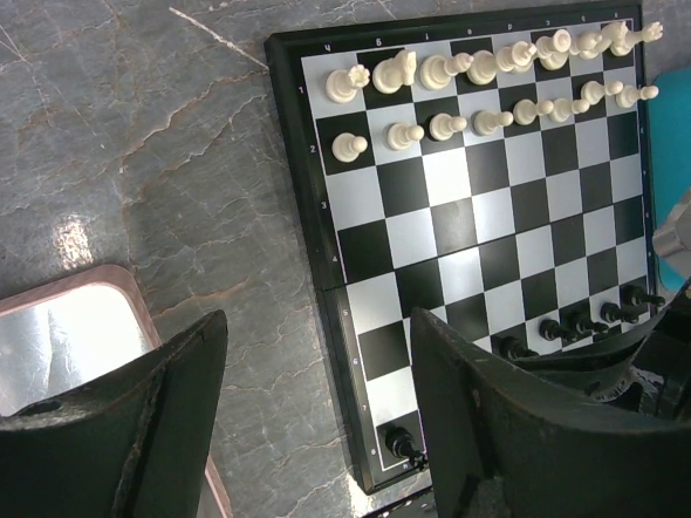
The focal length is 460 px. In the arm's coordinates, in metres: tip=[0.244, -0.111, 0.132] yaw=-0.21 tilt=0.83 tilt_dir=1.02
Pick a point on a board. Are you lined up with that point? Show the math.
Board: pixel (492, 212)
Where the gripper would land, going straight down: (246, 274)
Offset right in the image ≈ 0.160 m
Offset up in the image ≈ 0.034 m
Image right, in the arm's axes = (cos(yaw), sin(yaw)) = (cos(-0.21), sin(-0.21)) = (0.978, -0.208)
Image up, in the arm's axes = (-sin(yaw), cos(yaw)) = (0.208, 0.978)
Move = offset right × image right + offset up × image up = 0.160 × (0.978, -0.208) + 0.034 × (0.208, 0.978) = (0.164, 0.000) m
Target = tip + move = (0.244, -0.111) + (0.164, 0.000) = (0.408, -0.111) m
Distance to move = √(0.164² + 0.000²) = 0.164 m
Lined up (within 0.02 m)? 0.164 ≥ 0.02, so no
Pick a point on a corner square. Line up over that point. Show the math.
Corner square: pixel (401, 443)
Where the gripper would land, going straight down: (246, 274)
Offset right in the image ≈ 0.092 m
Offset up in the image ≈ -0.110 m
Image right, in the arm's axes = (cos(yaw), sin(yaw)) = (cos(-0.21), sin(-0.21)) = (0.978, -0.208)
Image up, in the arm's axes = (-sin(yaw), cos(yaw)) = (0.208, 0.978)
Move = offset right × image right + offset up × image up = 0.092 × (0.978, -0.208) + (-0.110) × (0.208, 0.978) = (0.067, -0.127) m
Target = tip + move = (0.244, -0.111) + (0.067, -0.127) = (0.311, -0.238) m
Distance to move = √(0.067² + (-0.127)²) = 0.144 m
Lined up before moving (within 0.02 m)? 0.144 ≥ 0.02, so no
